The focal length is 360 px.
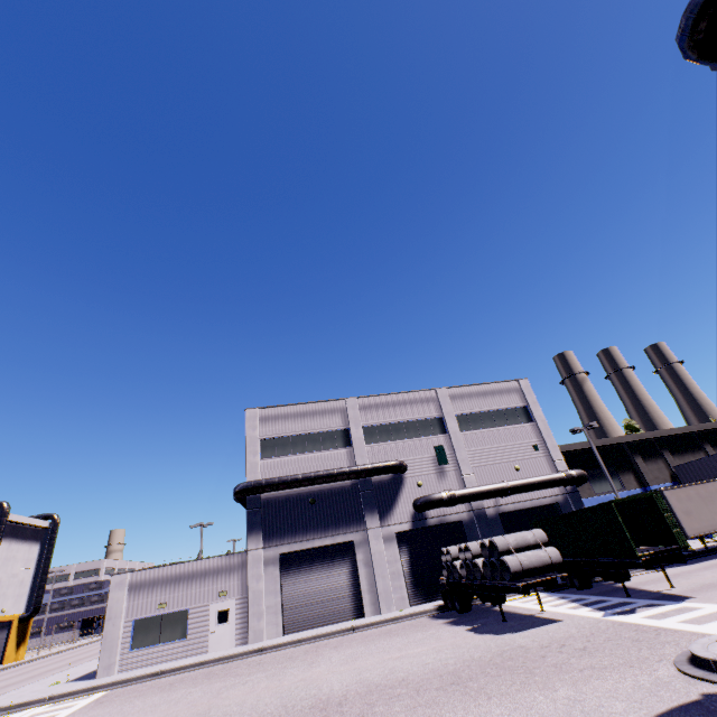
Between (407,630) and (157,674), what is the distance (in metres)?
12.9

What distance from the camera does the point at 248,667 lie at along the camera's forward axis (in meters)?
16.4

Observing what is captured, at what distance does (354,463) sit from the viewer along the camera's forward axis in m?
27.3

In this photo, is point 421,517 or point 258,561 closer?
point 258,561

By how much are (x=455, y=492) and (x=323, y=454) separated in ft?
33.0

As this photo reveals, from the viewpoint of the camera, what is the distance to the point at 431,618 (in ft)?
63.4

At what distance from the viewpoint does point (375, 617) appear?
70.8 ft

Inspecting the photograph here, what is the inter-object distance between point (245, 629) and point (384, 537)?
9.99 m

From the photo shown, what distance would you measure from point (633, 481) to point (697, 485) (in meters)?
21.3

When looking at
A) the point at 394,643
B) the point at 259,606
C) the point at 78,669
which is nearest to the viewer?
the point at 394,643

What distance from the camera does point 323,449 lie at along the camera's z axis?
27578 mm

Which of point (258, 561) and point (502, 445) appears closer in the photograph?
point (258, 561)

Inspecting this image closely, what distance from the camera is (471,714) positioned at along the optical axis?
7.59 meters

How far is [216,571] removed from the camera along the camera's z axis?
22781mm

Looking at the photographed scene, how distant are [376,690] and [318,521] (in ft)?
50.4

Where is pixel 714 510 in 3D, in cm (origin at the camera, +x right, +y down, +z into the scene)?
(2136, 912, 2153)

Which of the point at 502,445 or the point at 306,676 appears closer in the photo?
the point at 306,676

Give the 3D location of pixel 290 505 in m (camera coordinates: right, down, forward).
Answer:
(-4.78, 10.39, 25.28)

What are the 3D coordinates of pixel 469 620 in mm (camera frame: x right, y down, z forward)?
(5310, 12462, 17078)

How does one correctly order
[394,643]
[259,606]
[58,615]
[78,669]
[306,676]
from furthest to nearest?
[58,615] → [78,669] → [259,606] → [394,643] → [306,676]

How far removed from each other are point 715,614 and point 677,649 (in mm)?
3628

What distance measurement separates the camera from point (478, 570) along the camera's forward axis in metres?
17.0

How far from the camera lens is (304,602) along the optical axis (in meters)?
22.7
